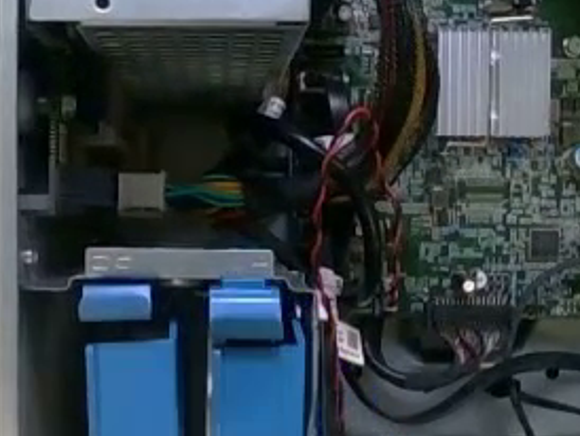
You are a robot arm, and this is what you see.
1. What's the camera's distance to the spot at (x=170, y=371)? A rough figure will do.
194 mm.
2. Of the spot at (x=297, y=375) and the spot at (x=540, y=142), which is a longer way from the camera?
The spot at (x=540, y=142).
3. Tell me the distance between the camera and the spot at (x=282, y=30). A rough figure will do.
195 mm.
